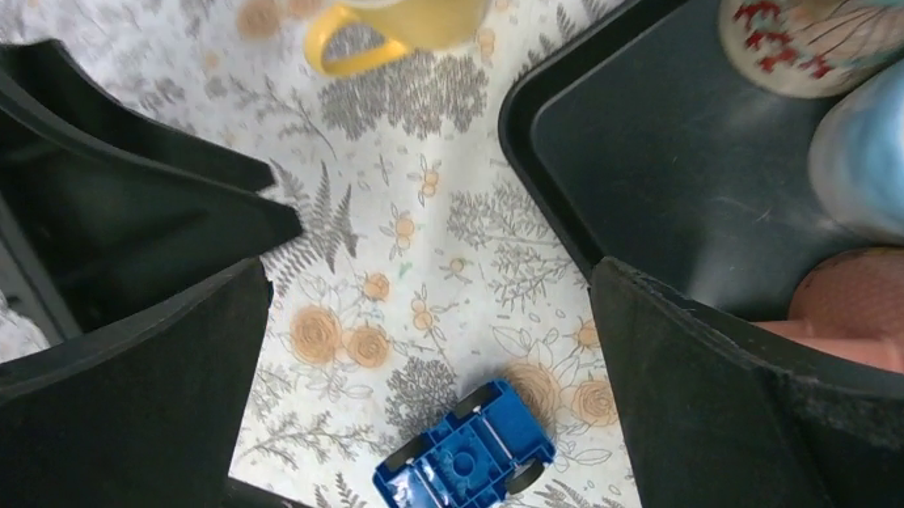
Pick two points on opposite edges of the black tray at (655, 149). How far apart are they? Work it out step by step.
Actual span ≈ 17.2 cm
Edges: (616, 10), (807, 270)
Span in pixels = sqrt((807 - 616)^2 + (270 - 10)^2) = 323 px
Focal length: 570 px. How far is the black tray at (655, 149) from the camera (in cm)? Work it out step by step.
Depth = focal length * actual span / span in pixels = 570 * 17.2 / 323 = 30.4 cm
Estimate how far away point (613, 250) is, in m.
0.326
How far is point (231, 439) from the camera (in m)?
0.122
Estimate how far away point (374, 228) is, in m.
0.379
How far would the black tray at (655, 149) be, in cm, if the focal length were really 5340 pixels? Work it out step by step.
Depth = focal length * actual span / span in pixels = 5340 * 17.2 / 323 = 284.4 cm
